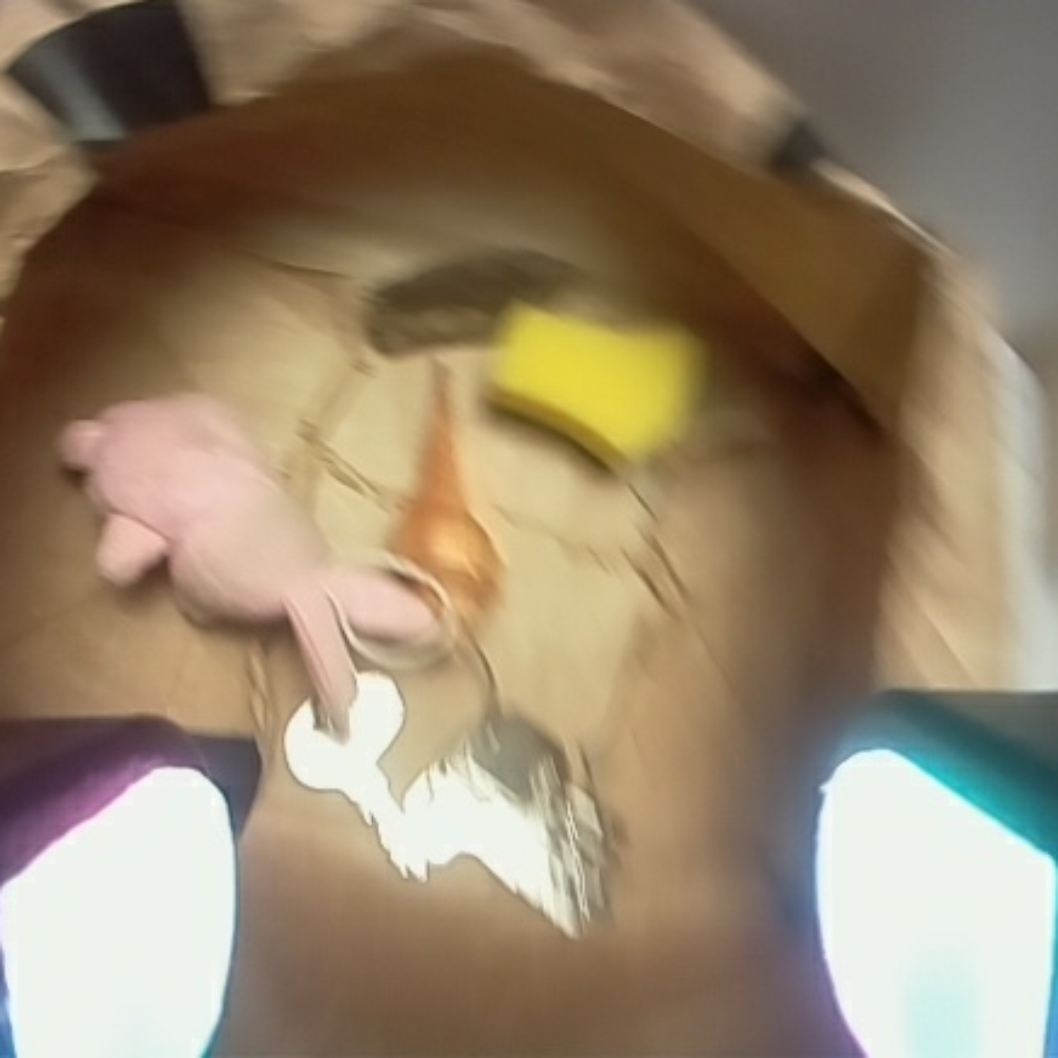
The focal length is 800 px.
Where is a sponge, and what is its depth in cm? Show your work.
Pixel: (598, 377)
Edges: (585, 451), (603, 321)
Apparent size = √((603 − 585)² + (451 − 321)²) = 131 px
Actual size ≈ 3.9 cm
Depth = focal length × actual size / apparent size = 800 × 3.9 / 131 = 23.8 cm
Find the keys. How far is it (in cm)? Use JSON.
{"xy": [469, 806], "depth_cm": 22.0}
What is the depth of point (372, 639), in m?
0.205
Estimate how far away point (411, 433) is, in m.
0.242
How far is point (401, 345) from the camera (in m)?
0.246
